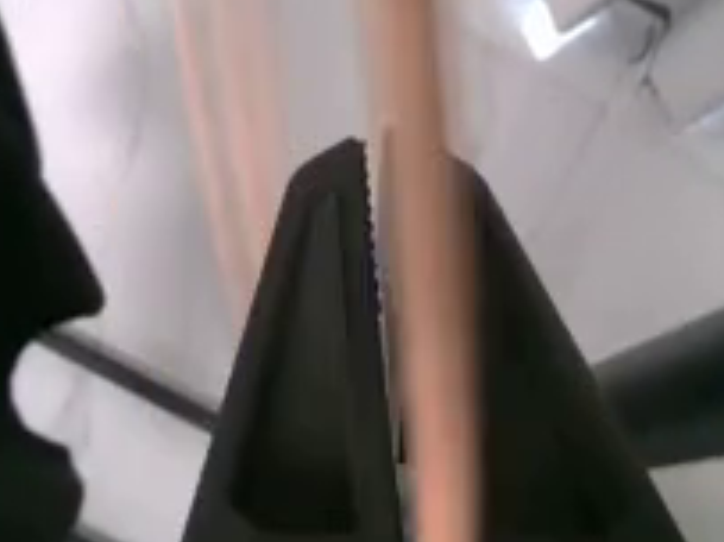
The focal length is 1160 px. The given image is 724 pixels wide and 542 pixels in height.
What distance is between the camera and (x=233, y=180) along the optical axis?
42.61 inches

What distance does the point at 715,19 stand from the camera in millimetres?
1052

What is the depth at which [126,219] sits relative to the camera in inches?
41.59

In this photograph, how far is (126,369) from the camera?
3.344ft

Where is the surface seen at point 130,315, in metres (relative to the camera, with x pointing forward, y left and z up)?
(1.038, 0.211, -0.040)

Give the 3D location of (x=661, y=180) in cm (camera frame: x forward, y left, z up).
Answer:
(115.9, -29.4, 9.1)

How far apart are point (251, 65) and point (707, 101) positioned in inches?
17.43

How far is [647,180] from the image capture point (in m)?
1.157

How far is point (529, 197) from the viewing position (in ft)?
3.734

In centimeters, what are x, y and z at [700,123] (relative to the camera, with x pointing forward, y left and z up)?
(117.7, -33.9, 15.0)

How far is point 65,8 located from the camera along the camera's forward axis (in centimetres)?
109.5

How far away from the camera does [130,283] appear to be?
41.20 inches

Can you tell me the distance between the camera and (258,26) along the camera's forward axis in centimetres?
112.2
